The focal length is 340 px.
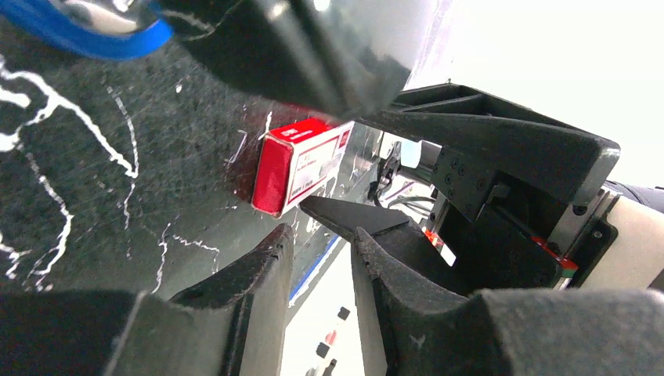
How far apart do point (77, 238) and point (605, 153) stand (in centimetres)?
15.9

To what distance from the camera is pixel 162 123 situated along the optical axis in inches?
3.64

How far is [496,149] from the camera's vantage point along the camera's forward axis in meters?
0.140

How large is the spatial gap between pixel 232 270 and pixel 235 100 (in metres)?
0.058

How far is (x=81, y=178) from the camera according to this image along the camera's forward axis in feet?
0.256

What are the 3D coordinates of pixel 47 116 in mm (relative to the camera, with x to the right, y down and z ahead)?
(-55, -15, 66)

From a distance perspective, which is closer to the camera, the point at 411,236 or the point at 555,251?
the point at 555,251

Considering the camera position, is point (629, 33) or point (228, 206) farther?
point (629, 33)

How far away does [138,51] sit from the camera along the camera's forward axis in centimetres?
6.8

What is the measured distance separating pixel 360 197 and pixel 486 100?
9.41 inches

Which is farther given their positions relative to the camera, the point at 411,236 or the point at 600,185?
the point at 411,236

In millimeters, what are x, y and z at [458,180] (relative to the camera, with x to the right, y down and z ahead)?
(75, -6, 190)

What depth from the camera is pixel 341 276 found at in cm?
56.1

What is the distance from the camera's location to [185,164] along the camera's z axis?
0.108 metres

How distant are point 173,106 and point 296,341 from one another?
417 millimetres

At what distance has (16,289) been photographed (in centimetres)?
7.6

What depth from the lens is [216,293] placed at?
0.074m
